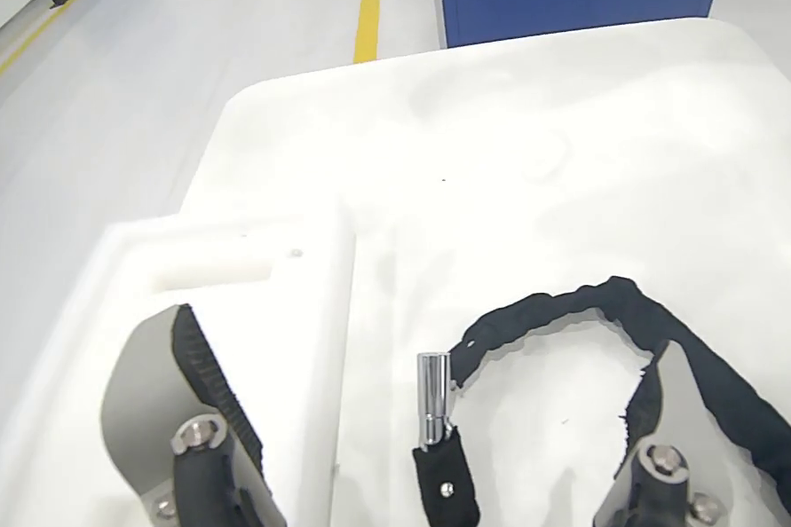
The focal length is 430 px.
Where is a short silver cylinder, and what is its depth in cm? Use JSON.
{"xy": [433, 397], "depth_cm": 22.6}
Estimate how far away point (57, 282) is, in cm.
126.1
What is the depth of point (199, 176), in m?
0.43
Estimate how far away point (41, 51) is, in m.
2.45
